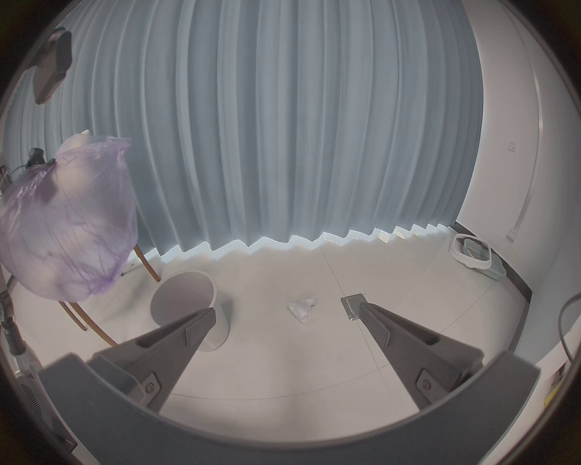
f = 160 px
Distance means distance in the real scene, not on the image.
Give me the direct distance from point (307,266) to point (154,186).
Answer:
Around 92 centimetres.
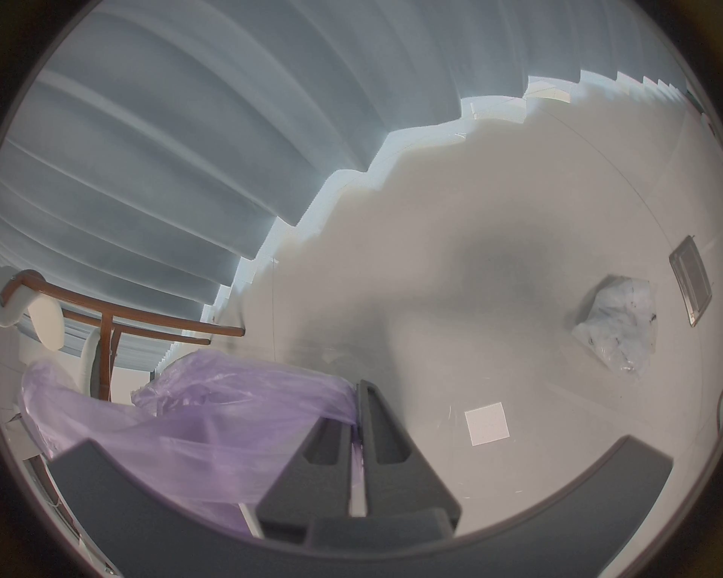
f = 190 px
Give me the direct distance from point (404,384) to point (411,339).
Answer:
Around 6 centimetres.
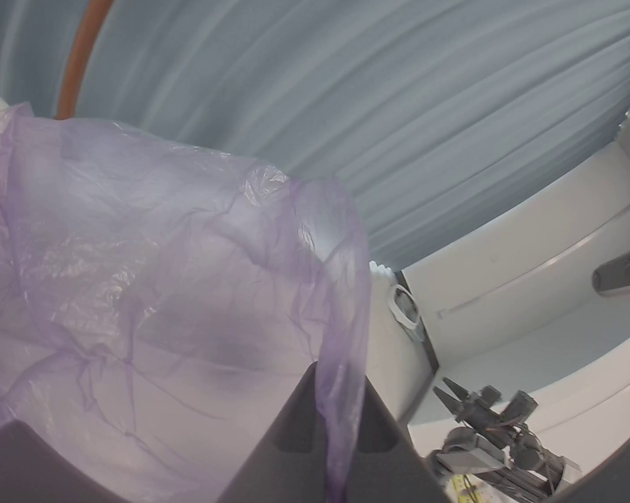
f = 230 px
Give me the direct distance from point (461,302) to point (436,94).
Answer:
Around 176 centimetres.
